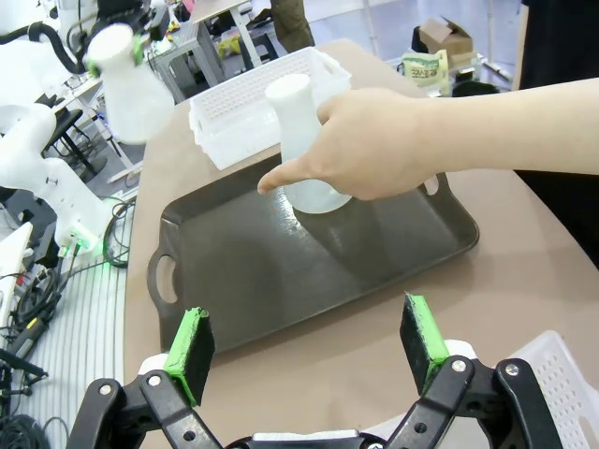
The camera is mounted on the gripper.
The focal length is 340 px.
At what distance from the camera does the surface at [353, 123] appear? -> Somewhere near 10.1 in.
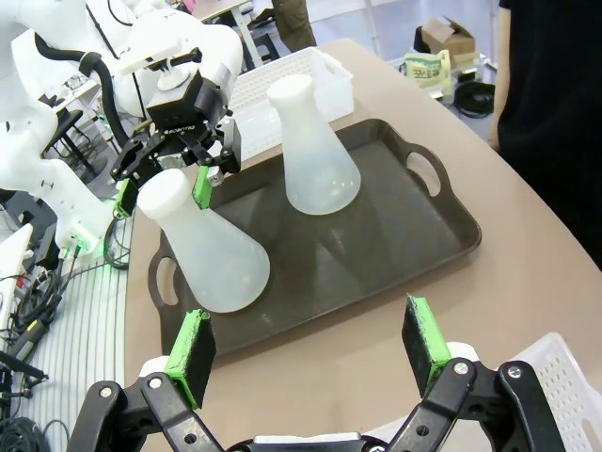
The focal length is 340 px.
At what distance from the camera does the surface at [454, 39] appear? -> Somewhere near 69.5 in.
